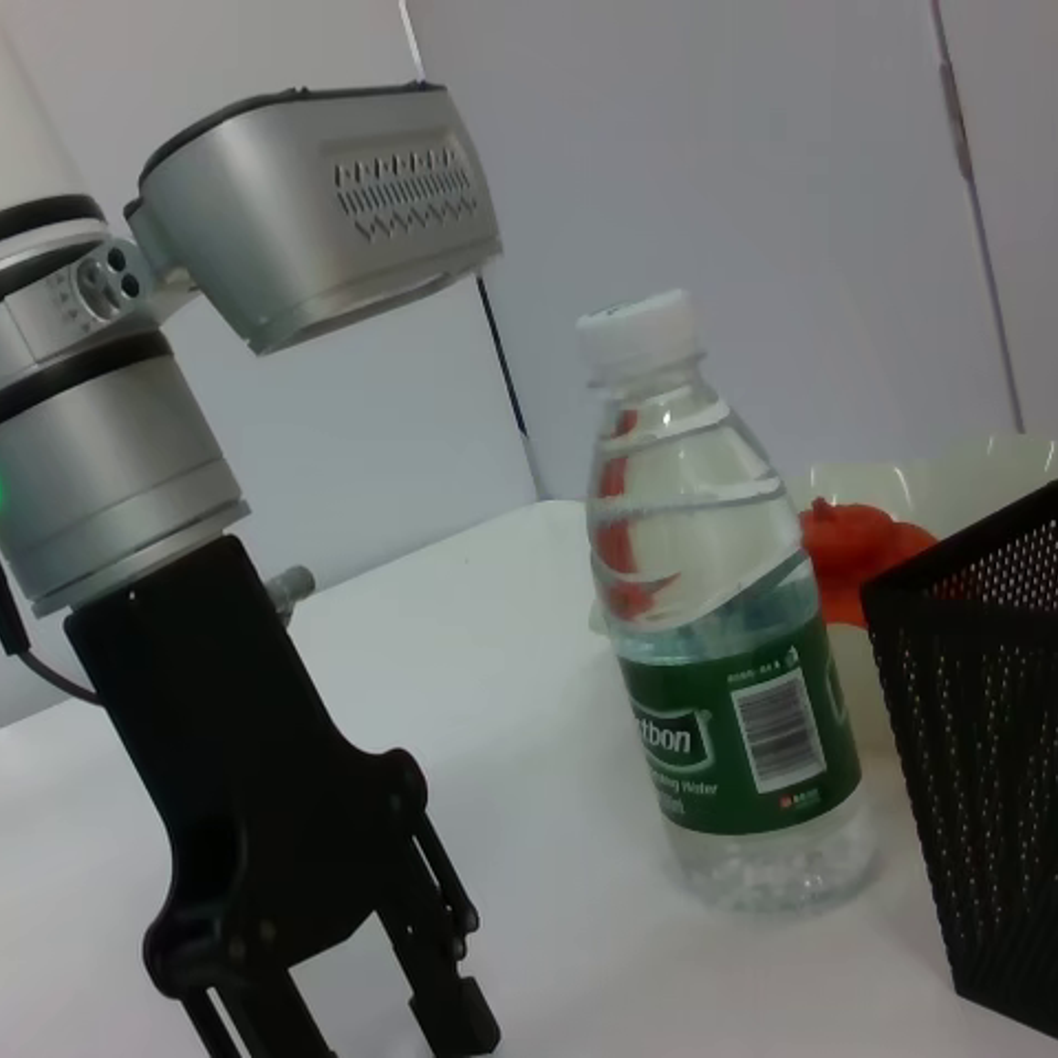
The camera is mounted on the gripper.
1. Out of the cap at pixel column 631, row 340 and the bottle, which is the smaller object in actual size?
cap
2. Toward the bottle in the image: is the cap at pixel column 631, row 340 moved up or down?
down
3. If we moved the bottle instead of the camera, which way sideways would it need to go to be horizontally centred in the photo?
left
